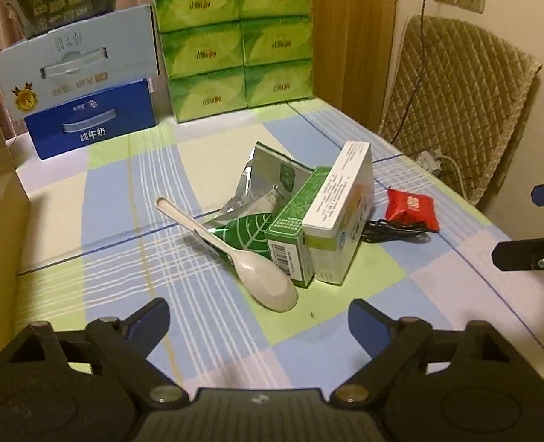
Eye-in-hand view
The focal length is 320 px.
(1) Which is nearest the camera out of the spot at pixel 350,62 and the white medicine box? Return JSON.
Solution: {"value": "white medicine box"}
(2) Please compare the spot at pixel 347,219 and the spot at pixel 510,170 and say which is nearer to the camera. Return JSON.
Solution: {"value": "spot at pixel 347,219"}
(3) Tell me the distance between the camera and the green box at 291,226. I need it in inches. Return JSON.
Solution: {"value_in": 9.8}
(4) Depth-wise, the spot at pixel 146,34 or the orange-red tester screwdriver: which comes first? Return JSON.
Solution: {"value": null}
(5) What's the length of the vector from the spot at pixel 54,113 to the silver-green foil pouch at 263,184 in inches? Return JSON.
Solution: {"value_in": 14.9}
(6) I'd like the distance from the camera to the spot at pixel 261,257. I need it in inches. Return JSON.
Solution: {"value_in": 10.1}
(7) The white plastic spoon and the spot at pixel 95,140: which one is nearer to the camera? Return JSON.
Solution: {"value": "white plastic spoon"}
